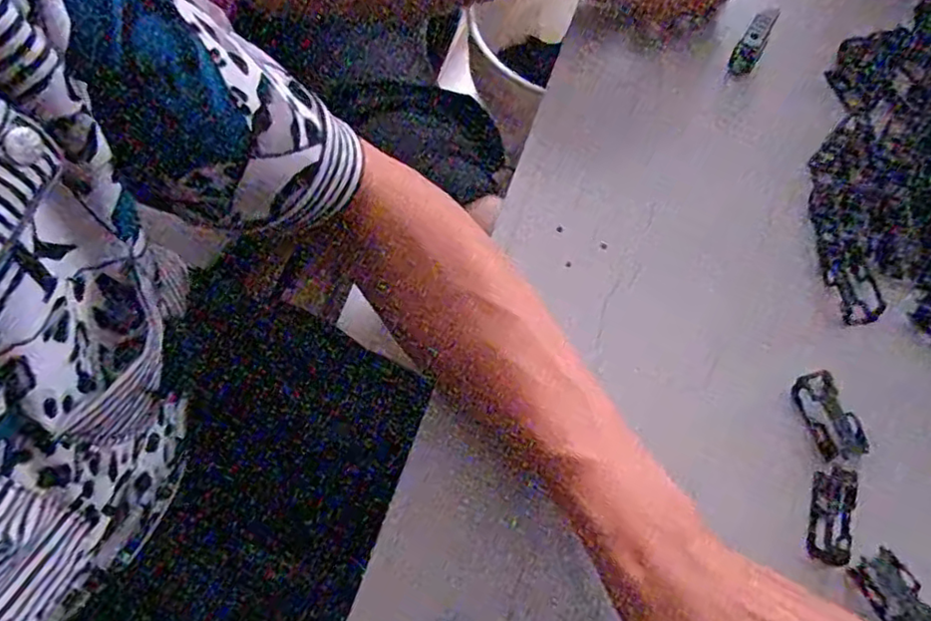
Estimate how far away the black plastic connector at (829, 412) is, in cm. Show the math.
Edges: (806, 374), (853, 465)
True span ≈ 4.9 cm
Apparent span = √((853 − 806)² + (465 − 374)²) = 102 px
Focal length ≈ 640 px
Depth = focal length × true span / apparent span = 640 × 4.9 / 102 = 30.7 cm
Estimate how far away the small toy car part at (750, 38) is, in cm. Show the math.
Edges: (771, 9), (733, 76)
True span ≈ 5.1 cm
Apparent span = √((771 − 733)² + (76 − 9)²) = 77 px
Depth = focal length × true span / apparent span = 640 × 5.1 / 77 = 42.4 cm
